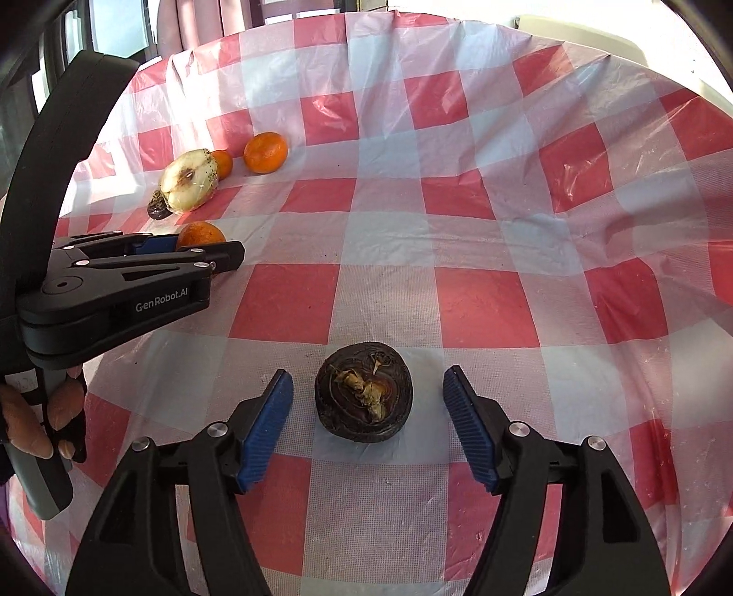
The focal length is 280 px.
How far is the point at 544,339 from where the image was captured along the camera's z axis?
0.136m

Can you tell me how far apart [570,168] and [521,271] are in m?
0.086

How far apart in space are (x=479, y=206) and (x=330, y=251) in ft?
0.422

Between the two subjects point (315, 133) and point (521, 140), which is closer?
point (521, 140)

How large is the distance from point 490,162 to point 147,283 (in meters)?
0.245

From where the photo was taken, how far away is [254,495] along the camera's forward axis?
0.310ft

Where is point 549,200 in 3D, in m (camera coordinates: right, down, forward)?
(0.134, -0.077, 0.167)

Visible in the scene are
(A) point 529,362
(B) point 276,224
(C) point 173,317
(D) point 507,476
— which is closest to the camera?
(D) point 507,476

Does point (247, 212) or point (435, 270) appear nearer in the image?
point (435, 270)

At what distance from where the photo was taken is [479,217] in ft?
0.660

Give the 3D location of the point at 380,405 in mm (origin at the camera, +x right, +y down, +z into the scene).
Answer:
(4, 36, 97)

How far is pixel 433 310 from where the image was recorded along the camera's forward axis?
0.151 metres

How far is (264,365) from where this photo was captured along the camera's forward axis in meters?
0.133

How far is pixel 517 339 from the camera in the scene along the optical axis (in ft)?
0.452

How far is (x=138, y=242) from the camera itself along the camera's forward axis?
0.132m

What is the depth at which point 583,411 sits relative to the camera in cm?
10.8

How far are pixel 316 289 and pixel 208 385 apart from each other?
0.081 metres

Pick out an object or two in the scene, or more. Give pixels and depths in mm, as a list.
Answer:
- dark brown round fruit [363,396]: 97 mm
